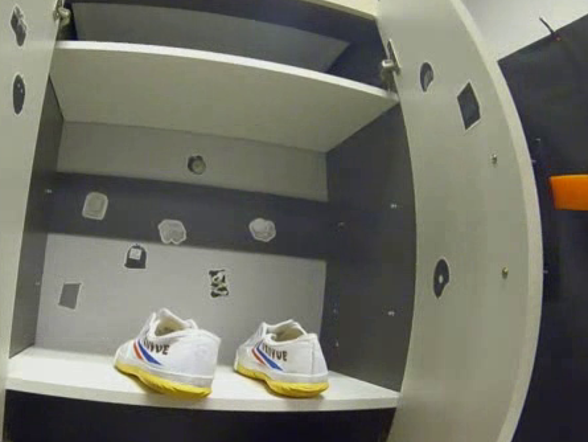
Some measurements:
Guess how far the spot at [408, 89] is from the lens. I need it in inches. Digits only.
24.8
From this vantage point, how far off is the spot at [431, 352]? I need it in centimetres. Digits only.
50.6
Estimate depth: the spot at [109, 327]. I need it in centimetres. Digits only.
63.4
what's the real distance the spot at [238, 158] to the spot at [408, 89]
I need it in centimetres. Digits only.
34.0
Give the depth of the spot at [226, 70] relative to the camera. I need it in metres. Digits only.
0.555
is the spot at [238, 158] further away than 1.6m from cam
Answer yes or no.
no
